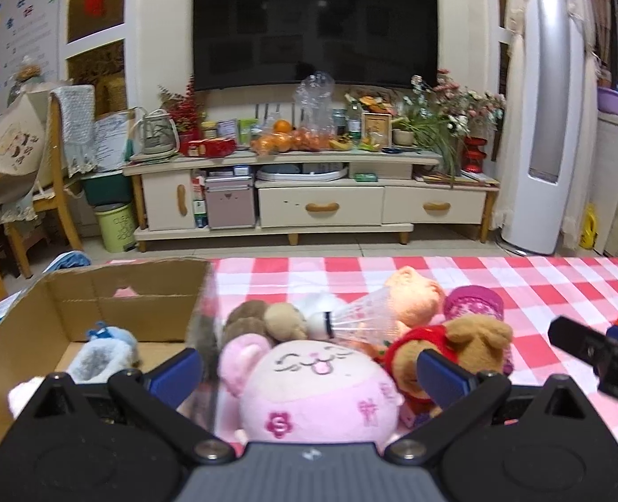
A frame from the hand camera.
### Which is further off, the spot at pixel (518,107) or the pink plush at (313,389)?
the spot at pixel (518,107)

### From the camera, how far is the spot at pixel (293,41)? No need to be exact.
4 ft

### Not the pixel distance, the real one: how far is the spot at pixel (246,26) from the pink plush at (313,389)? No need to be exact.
5 ft

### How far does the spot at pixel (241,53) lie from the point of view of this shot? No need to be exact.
4 ft

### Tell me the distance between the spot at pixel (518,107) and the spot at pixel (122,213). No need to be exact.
6 ft

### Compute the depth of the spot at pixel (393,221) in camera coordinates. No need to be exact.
5 ft

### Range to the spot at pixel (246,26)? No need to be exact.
4 ft

